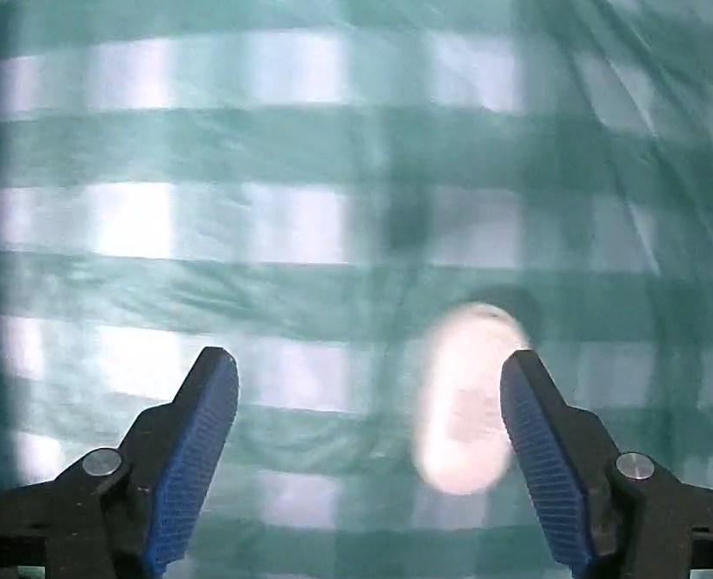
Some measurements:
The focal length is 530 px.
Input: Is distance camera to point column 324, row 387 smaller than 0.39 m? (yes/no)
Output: yes
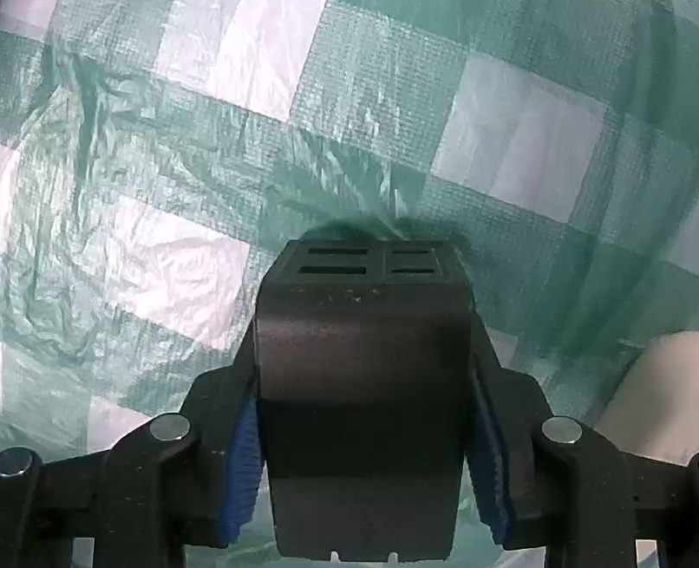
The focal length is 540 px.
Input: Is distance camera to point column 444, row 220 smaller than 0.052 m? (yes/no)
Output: no
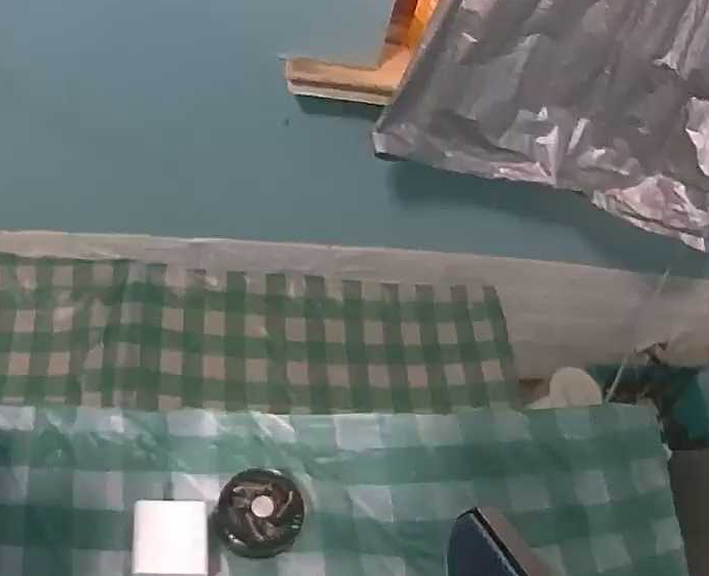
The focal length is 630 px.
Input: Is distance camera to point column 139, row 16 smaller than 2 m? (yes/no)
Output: yes
